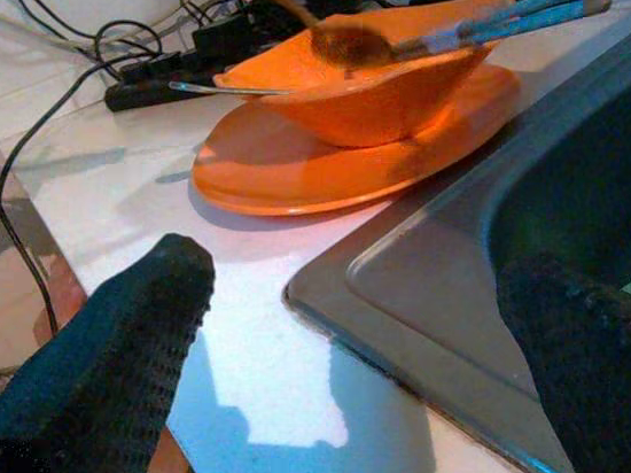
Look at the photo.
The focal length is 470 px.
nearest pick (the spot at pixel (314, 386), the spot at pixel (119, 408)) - the spot at pixel (119, 408)
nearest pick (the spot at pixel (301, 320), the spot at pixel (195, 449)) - the spot at pixel (195, 449)
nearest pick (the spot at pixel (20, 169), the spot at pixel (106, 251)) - the spot at pixel (106, 251)
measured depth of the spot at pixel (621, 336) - 0.065 metres
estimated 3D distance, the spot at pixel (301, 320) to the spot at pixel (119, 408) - 0.132 metres
